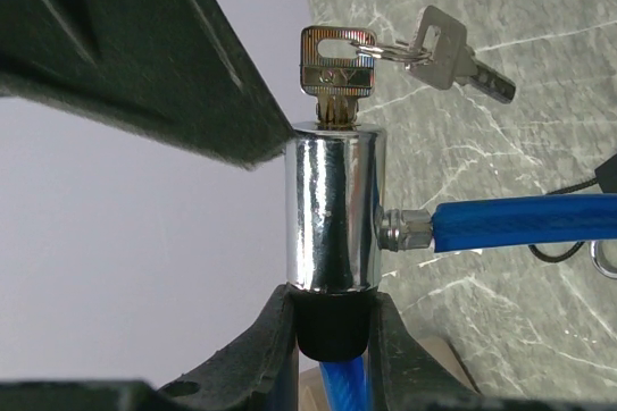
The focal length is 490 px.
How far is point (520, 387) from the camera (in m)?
0.523
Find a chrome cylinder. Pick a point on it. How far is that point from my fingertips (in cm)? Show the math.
Where the fingertips would meet: at (342, 300), depth ≈ 14.9 cm
Chrome cylinder: at (334, 159), depth ≈ 10.9 cm
Ahead = object depth - fingertip depth = 10.9 - 14.9 = -4.0 cm
Right of the fingertips ≈ 0.0 cm
Down from the fingertips ≈ -3.6 cm
Total distance = √(ahead² + right² + down²) = √((-4.0)² + 0.0² + (-3.6)²) = 5.4 cm
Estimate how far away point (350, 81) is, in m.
0.117
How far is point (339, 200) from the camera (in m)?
0.112
